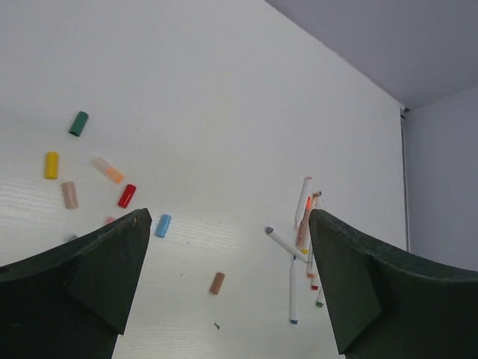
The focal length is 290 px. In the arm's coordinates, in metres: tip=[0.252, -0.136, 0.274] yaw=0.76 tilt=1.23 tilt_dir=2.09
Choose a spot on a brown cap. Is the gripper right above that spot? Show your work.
Brown cap: pixel (69, 190)
Going straight down, the gripper lands at: (116, 244)
Error right in the image ≈ -0.062 m
Error up in the image ≈ 0.060 m
Image right, in the arm's axes = (cos(yaw), sin(yaw)) = (cos(0.76), sin(0.76)) = (0.725, 0.689)
Image up, in the arm's axes = (-sin(yaw), cos(yaw)) = (-0.689, 0.725)
Move = error right · image right + error up · image up = -0.062 · (0.725, 0.689) + 0.060 · (-0.689, 0.725) = (-0.086, 0.001) m
Target = tip + move = (0.252, -0.136) + (-0.086, 0.001) = (0.166, -0.135) m
Length of the move = √((-0.086)² + 0.001²) = 0.086 m
Lined up (within 0.02 m)? 0.086 ≥ 0.02, so no
